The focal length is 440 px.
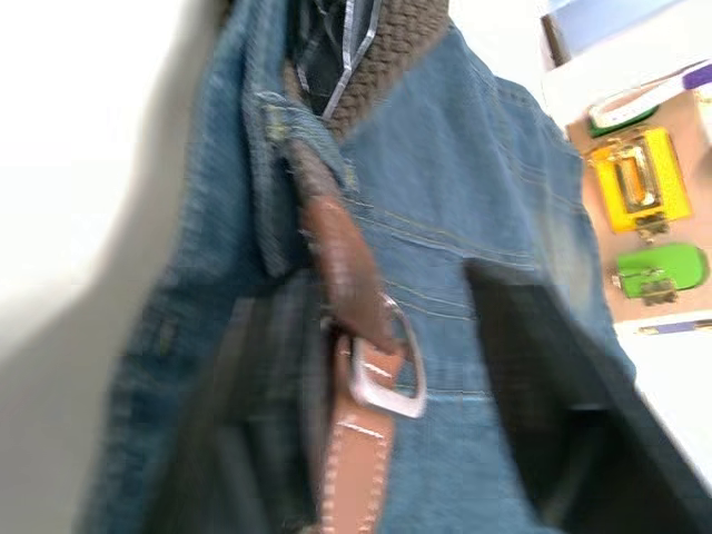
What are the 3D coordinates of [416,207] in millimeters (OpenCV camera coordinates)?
(27, -26, 199)

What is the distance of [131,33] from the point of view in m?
0.112

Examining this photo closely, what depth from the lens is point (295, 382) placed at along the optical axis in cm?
6.0

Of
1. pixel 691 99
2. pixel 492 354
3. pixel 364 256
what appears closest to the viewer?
pixel 492 354

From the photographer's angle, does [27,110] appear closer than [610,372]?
No

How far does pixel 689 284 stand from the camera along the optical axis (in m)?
0.428

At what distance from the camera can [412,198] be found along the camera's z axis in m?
0.199

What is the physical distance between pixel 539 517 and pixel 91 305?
9.2 cm

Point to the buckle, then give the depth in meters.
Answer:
(391, 373), 0.102 meters

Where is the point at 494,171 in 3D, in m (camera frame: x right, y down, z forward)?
(0.087, -0.058, 0.273)

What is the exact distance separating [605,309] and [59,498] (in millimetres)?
477

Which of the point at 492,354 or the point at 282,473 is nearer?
the point at 282,473

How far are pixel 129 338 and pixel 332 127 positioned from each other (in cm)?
8.7

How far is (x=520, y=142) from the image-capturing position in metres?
0.341

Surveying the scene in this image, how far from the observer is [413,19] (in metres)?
0.151

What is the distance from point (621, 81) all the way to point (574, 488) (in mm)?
511

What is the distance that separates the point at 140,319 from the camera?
95 mm

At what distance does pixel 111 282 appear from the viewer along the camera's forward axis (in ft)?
0.307
